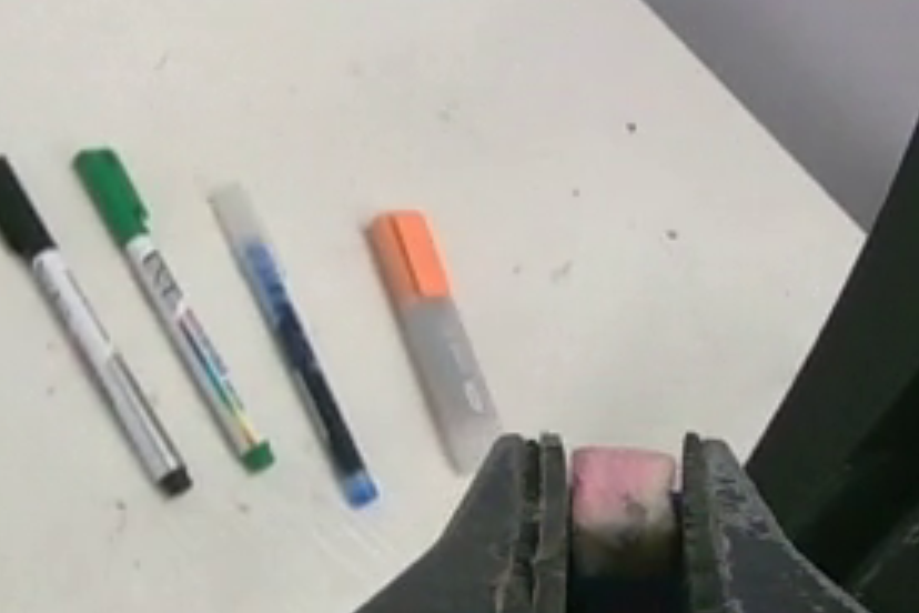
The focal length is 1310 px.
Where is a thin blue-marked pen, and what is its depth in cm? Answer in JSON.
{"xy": [238, 214], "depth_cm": 52.4}
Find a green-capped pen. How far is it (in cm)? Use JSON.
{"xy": [94, 164], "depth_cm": 49.3}
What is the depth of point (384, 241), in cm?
55.3
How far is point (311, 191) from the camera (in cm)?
55.4
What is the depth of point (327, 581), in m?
0.473
